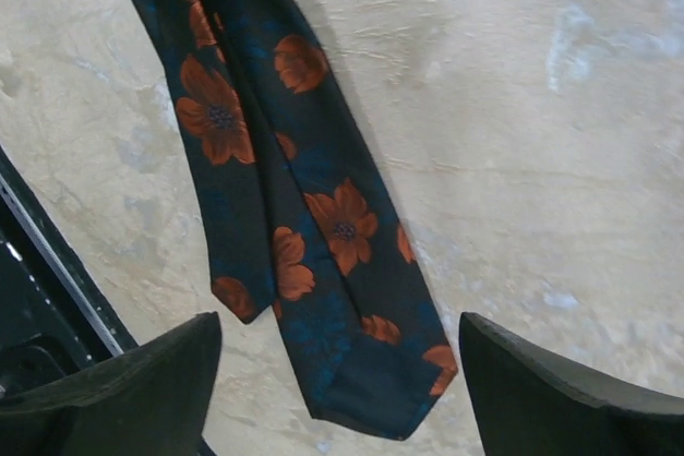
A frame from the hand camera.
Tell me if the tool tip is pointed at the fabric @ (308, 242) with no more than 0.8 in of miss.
No

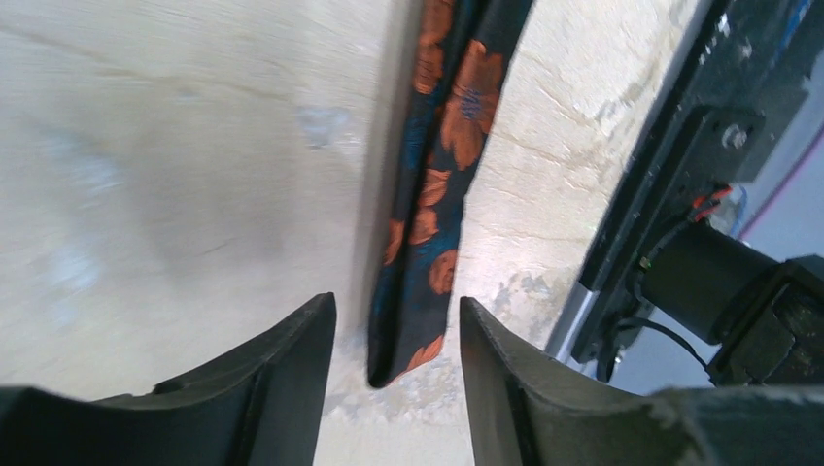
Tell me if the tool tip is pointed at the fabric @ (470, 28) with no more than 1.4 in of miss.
No

